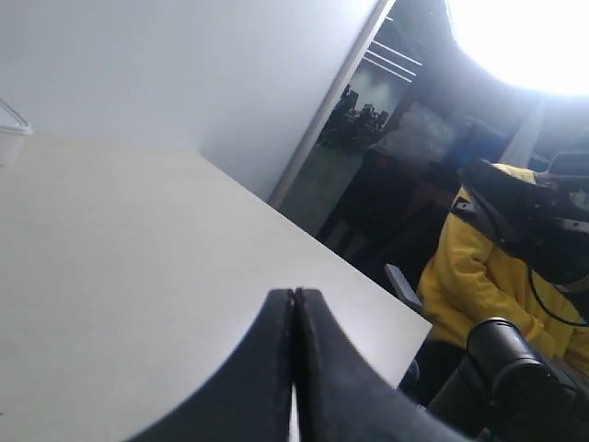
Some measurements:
Query: Out of the point at (375,163) and the pale table at (111,277), which one is the farther away?
Result: point at (375,163)
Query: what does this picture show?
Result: A wrist-camera style view of a mostly empty pale table, with dark gripper fingers at the bottom and yellow fabric and black equipment off to the right.
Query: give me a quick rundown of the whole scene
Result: A tilted view across a mostly bare, pale tabletop with a plain pale wall or panel behind it. Dark gripper fingers poke in at the bottom, and on the right there's yellow fabric with black equipment in front of it. A bright white light glares in the top right corner.
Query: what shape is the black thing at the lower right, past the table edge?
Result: It's roughly cylindrical with a rounded end.
